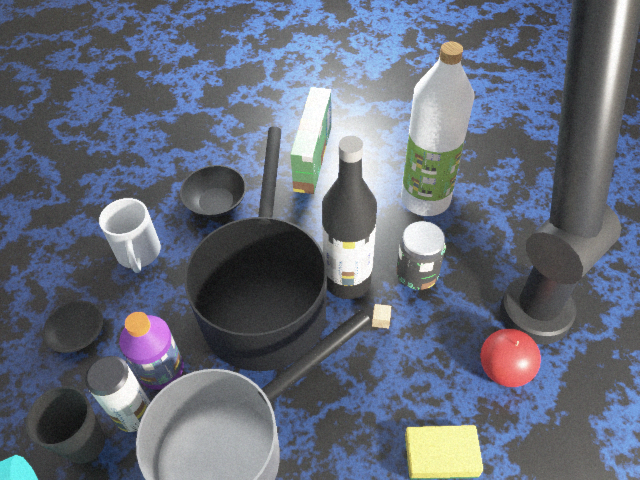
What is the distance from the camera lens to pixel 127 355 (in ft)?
2.69

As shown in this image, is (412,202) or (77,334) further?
(412,202)

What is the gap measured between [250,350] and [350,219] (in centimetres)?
22.6

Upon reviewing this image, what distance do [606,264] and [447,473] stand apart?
1.479 feet

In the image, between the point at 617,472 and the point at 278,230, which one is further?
the point at 278,230

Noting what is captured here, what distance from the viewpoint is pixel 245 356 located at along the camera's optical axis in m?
0.87

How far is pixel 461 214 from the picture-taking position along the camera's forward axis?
1.07m

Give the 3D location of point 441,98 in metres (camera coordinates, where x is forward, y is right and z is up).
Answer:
(0.880, 0.172, 0.200)

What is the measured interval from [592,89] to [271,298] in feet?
1.82

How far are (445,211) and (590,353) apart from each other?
1.070 ft

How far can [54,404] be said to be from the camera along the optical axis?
2.634ft

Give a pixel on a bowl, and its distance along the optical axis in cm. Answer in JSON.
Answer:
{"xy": [73, 326], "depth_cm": 95.4}

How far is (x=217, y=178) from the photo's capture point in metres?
1.12

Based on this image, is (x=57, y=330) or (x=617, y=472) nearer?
(x=617, y=472)

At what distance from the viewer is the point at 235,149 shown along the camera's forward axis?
46.48 inches

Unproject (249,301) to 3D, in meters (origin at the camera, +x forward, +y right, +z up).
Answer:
(0.974, -0.110, -0.096)

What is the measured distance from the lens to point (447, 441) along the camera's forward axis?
0.81 meters

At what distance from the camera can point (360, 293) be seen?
3.194 feet
